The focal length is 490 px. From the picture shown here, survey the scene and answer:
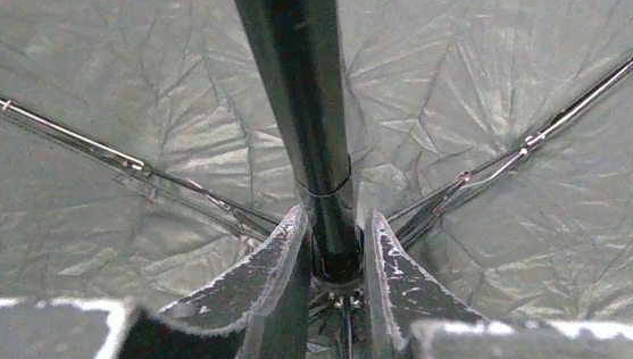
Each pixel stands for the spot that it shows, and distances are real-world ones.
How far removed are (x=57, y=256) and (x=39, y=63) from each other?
0.101 metres

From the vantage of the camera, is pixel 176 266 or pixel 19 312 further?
pixel 176 266

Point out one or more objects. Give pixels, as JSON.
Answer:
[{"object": "shaft", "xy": [291, 59]}]

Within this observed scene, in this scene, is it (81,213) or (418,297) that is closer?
(418,297)

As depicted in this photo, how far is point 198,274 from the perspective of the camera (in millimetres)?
234

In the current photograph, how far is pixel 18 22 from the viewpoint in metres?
0.267

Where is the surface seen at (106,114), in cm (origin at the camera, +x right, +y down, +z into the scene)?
(-10.4, -3.3, 25.4)

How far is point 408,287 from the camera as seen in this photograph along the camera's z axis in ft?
0.286

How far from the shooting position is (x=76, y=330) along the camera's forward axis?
0.035 metres

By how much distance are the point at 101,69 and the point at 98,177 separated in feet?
0.193

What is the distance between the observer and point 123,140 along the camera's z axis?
0.822ft

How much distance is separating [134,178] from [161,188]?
1.4 cm

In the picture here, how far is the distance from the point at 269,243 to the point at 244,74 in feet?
0.552

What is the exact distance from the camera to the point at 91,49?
26.5cm

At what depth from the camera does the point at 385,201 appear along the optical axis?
0.217m

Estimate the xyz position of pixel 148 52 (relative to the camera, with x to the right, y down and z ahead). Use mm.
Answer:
(-88, -67, 267)

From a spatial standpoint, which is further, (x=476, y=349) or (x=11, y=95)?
(x=11, y=95)

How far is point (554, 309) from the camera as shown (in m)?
0.191
